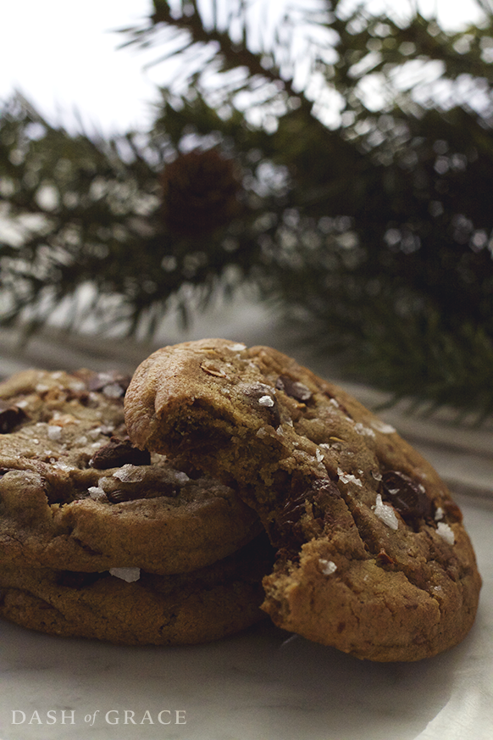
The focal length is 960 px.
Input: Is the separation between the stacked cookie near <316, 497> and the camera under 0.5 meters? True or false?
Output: True.
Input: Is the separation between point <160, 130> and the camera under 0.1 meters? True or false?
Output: False.
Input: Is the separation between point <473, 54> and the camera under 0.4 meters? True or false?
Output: True.
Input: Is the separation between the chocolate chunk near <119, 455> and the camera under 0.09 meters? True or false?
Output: False.
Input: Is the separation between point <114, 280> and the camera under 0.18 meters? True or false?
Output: False.
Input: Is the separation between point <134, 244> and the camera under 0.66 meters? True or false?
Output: True.
